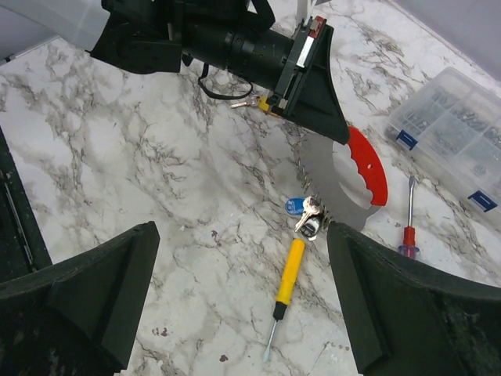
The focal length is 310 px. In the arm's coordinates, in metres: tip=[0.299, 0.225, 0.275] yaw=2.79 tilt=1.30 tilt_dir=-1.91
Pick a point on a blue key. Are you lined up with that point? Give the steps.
Blue key: pixel (294, 204)
Where the gripper would land if it went straight down: (260, 291)
Error right in the image ≈ 0.049 m
Error up in the image ≈ 0.112 m
Image right, in the arm's axes = (cos(yaw), sin(yaw)) = (cos(2.79), sin(2.79)) = (-0.939, 0.344)
Image up, in the arm's axes = (-sin(yaw), cos(yaw)) = (-0.344, -0.939)
Move = error right · image right + error up · image up = 0.049 · (-0.939, 0.344) + 0.112 · (-0.344, -0.939) = (-0.085, -0.088) m
Goal = tip + move = (0.299, 0.225) + (-0.085, -0.088) = (0.214, 0.137) m
Length of the move = √((-0.085)² + (-0.088)²) = 0.122 m
Lined up (within 0.02 m)? 0.122 ≥ 0.02, so no
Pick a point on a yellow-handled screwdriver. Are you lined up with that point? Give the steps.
Yellow-handled screwdriver: pixel (293, 264)
Where the gripper would land if it went straight down: (260, 291)
Error right in the image ≈ 0.041 m
Error up in the image ≈ 0.030 m
Image right, in the arm's axes = (cos(yaw), sin(yaw)) = (cos(2.79), sin(2.79)) = (-0.939, 0.344)
Image up, in the arm's axes = (-sin(yaw), cos(yaw)) = (-0.344, -0.939)
Move = error right · image right + error up · image up = 0.041 · (-0.939, 0.344) + 0.030 · (-0.344, -0.939) = (-0.049, -0.014) m
Goal = tip + move = (0.299, 0.225) + (-0.049, -0.014) = (0.250, 0.211) m
Length of the move = √((-0.049)² + (-0.014)²) = 0.051 m
Lined up (within 0.02 m)? 0.051 ≥ 0.02, so no
